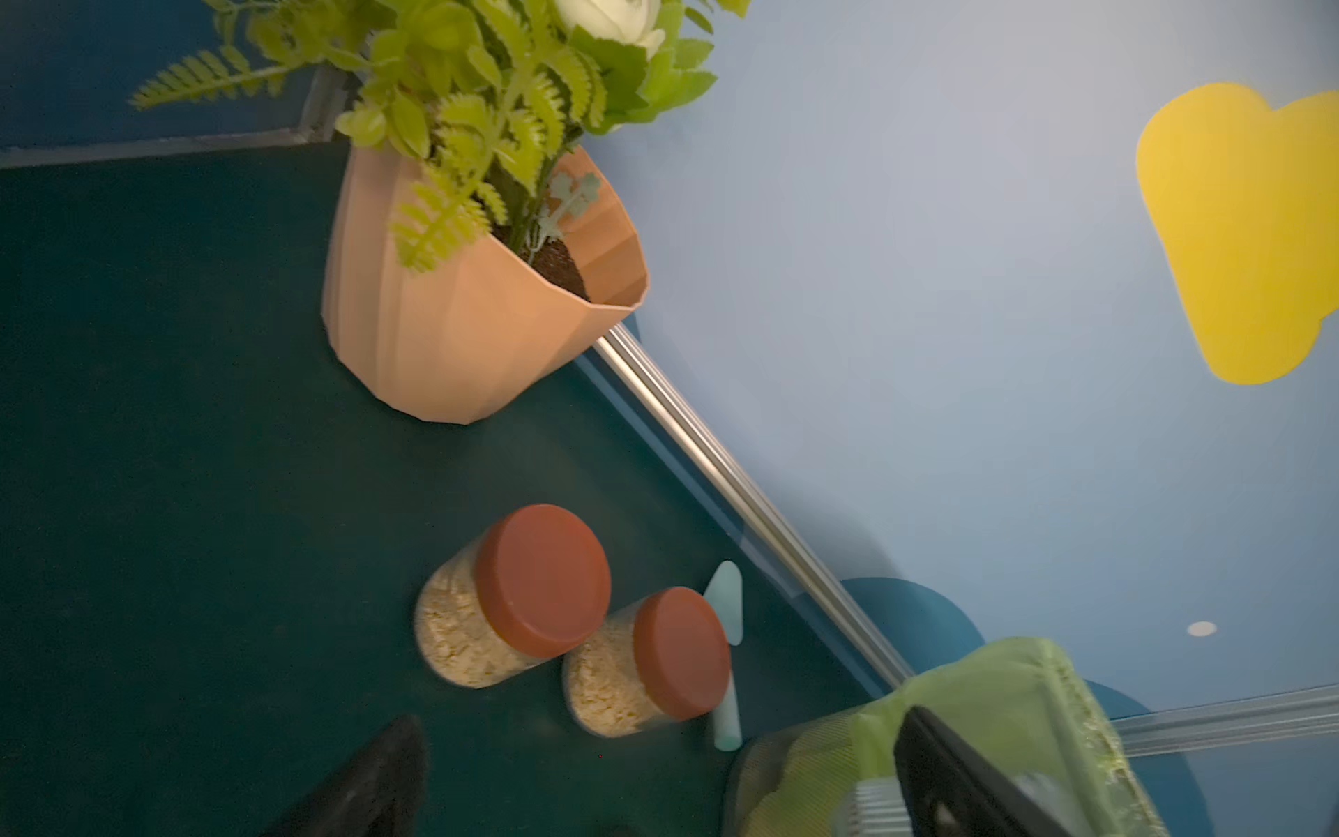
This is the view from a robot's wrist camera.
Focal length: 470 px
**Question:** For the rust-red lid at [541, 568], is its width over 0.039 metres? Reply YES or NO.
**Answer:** YES

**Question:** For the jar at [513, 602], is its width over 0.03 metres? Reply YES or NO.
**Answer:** YES

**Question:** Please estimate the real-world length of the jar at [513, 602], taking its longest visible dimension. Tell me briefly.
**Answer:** About 0.126 metres, I think.

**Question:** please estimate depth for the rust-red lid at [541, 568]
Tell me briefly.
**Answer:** Roughly 0.259 metres.

